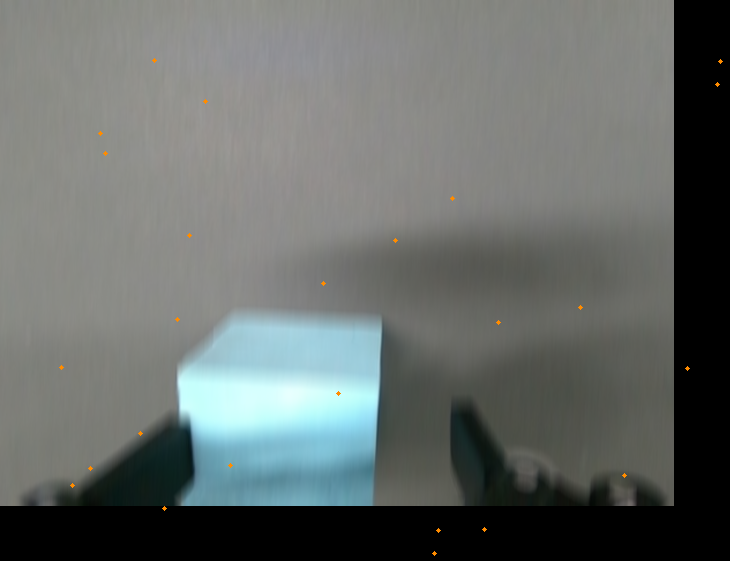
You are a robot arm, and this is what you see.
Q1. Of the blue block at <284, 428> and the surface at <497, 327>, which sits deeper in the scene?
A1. the surface at <497, 327>

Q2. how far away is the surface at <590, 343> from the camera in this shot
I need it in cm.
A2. 17.7 cm

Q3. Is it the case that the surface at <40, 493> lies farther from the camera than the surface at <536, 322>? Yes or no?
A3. no

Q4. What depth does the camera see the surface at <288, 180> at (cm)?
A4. 17.9 cm

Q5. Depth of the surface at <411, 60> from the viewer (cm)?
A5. 16.9 cm

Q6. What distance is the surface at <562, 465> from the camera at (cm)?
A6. 18.4 cm

